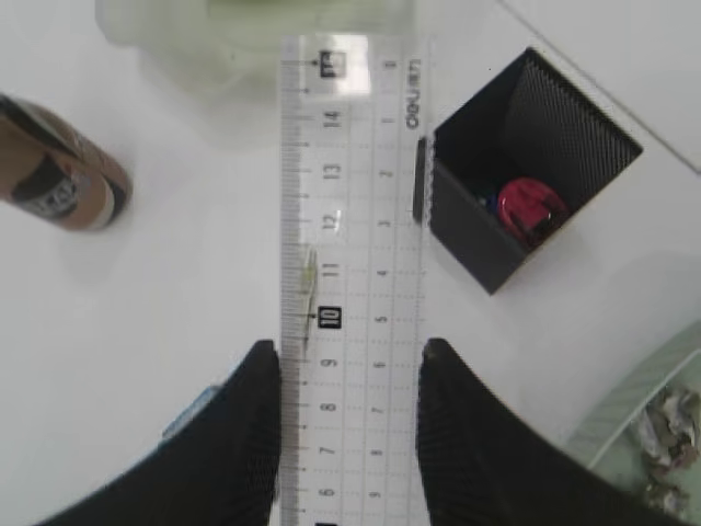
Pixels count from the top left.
(1) i need the depth for the spot at pixel (529,72)
Solution: 269 mm.
(2) i need the depth for the spot at pixel (326,189)
Solution: 113 mm.
(3) the depth at the spot at pixel (301,315)?
Solution: 114 mm.
(4) Looking at this photo, what's the depth of the spot at pixel (184,201)?
Solution: 376 mm.
(5) Distance between the spot at pixel (326,189) and the spot at pixel (301,315) please
Solution: 27 mm.
(6) What distance is the spot at pixel (126,430) from the camera at?
Solution: 341 mm.
(7) Estimate depth: the spot at pixel (161,82).
Solution: 400 mm.
